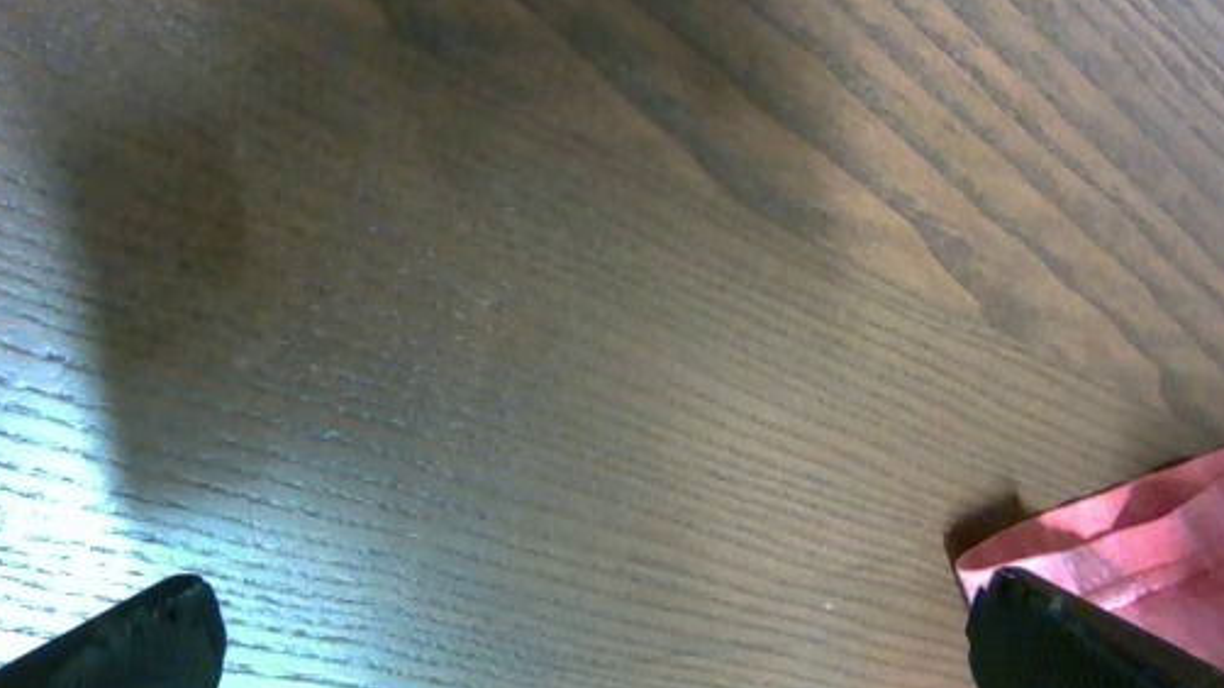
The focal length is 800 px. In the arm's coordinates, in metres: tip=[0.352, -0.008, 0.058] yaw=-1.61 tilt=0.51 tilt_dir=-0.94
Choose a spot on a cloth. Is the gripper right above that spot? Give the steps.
Cloth: pixel (1217, 550)
Spot straight below the gripper: (453, 451)
Error right in the picture ≈ 0.247 m
Error up in the picture ≈ -0.058 m
Picture right, in the arm's axes = (cos(yaw), sin(yaw)) = (cos(-1.61), sin(-1.61)) = (-0.039, -0.999)
Picture up, in the arm's axes = (-sin(yaw), cos(yaw)) = (0.999, -0.039)
Move = error right · picture right + error up · picture up = 0.247 · (-0.039, -0.999) + (-0.058) · (0.999, -0.039) = (-0.068, -0.244) m
Target = tip + move = (0.352, -0.008) + (-0.068, -0.244) = (0.284, -0.252) m
Length of the move = √((-0.068)² + (-0.244)²) = 0.253 m
Lined up (within 0.02 m)? 0.253 ≥ 0.02, so no
